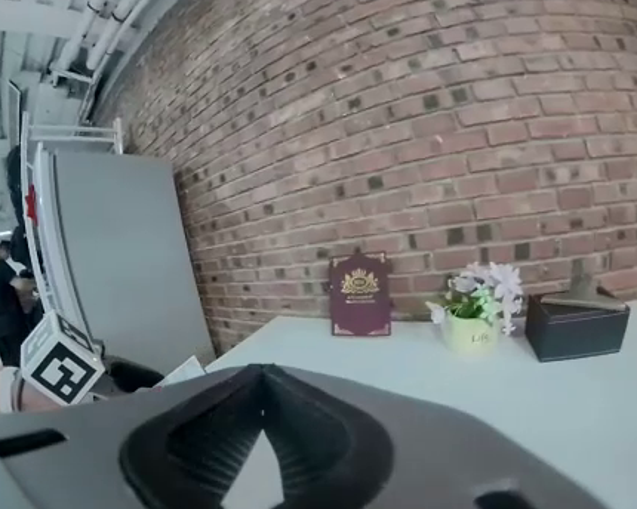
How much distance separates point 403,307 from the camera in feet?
2.146

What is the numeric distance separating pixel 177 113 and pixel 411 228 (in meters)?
1.118

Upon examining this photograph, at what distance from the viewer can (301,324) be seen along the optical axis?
0.735m

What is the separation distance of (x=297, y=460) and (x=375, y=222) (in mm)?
615

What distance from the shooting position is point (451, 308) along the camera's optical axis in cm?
46.3

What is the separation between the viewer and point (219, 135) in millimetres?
768

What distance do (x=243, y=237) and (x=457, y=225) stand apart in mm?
696

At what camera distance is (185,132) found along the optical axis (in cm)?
83.0

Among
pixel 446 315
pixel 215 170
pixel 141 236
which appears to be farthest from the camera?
pixel 215 170

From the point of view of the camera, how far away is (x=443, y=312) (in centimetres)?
45.8

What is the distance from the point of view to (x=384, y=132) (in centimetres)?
57.5

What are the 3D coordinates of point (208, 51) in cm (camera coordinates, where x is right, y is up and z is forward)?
(-42.5, 90.6, 69.4)

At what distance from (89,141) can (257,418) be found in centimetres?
168.5

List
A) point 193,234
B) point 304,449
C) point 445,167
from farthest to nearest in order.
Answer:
point 193,234
point 445,167
point 304,449

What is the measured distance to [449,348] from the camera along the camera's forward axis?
0.475 metres

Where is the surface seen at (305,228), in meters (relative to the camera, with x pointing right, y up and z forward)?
(-0.039, 0.084, 0.722)

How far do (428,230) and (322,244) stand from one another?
12.13 inches

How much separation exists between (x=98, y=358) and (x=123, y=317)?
2.043 ft

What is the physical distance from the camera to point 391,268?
0.649 metres

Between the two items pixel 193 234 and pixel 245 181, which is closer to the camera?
pixel 245 181

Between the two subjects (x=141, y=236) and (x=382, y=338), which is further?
(x=141, y=236)

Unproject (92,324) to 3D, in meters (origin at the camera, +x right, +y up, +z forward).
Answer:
(-0.706, -0.236, 0.468)
